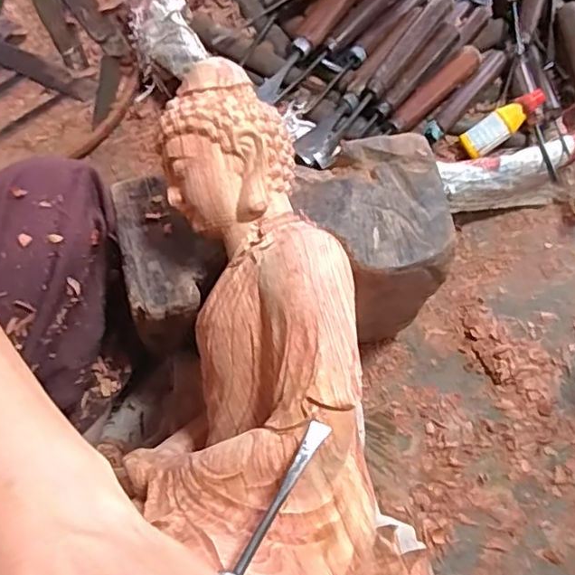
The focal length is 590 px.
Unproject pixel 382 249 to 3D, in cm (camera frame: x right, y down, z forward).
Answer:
(5.7, -2.3, 34.9)

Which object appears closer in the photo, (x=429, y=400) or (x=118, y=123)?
(x=429, y=400)

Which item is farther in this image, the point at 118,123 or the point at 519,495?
the point at 118,123

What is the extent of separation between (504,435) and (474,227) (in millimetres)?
185

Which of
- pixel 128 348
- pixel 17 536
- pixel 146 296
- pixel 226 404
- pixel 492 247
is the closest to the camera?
pixel 17 536

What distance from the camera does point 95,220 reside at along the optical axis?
42.4 cm

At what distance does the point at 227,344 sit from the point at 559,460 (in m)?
0.328

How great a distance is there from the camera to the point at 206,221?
1.029ft

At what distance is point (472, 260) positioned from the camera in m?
0.524

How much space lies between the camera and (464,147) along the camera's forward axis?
50.0 cm

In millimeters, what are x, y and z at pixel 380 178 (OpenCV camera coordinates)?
(58, -68, 371)

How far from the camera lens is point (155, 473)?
267 millimetres

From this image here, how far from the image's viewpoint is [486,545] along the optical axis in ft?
1.466

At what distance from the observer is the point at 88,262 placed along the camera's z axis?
406 mm

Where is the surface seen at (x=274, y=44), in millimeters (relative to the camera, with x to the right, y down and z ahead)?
(-12, -217, 538)

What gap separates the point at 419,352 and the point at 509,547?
168 mm

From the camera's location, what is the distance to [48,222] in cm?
40.4

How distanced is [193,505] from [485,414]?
1.019ft

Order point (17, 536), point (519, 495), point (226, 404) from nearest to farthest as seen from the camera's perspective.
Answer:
point (17, 536), point (226, 404), point (519, 495)

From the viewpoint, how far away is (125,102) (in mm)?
573

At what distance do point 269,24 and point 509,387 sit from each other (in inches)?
14.68

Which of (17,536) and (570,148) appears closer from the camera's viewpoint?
(17,536)

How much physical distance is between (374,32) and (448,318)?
253 millimetres
